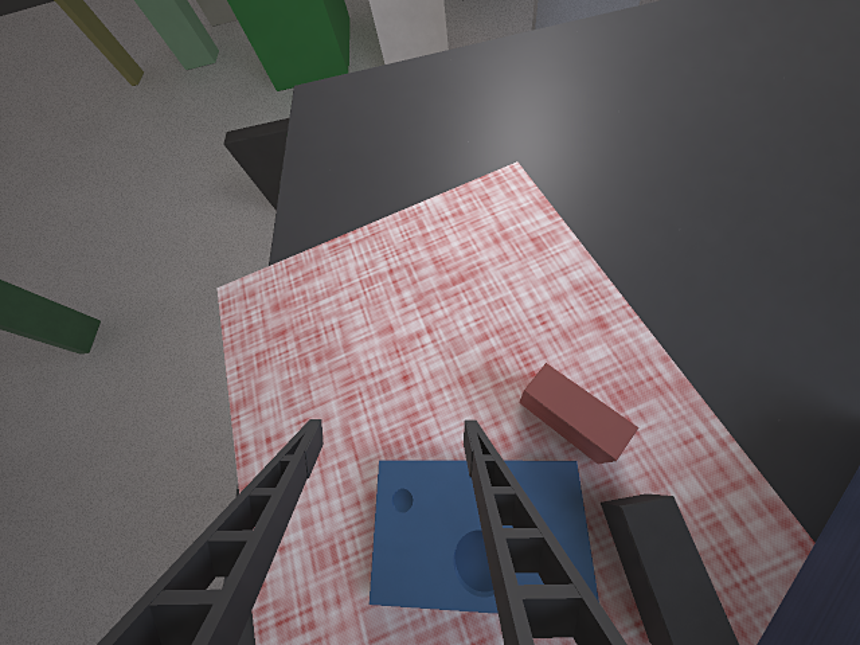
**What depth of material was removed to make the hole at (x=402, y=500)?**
3 millimeters

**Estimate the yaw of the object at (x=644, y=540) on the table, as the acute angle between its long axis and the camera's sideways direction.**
80°

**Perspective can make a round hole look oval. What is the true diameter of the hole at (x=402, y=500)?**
13 millimeters

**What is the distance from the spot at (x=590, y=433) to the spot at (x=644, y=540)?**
53 millimeters

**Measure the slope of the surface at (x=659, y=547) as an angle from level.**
0°

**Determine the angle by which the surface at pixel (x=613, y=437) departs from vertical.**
90°

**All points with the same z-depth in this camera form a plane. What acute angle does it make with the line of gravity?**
64°

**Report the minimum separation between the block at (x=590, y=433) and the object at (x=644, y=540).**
20 millimeters

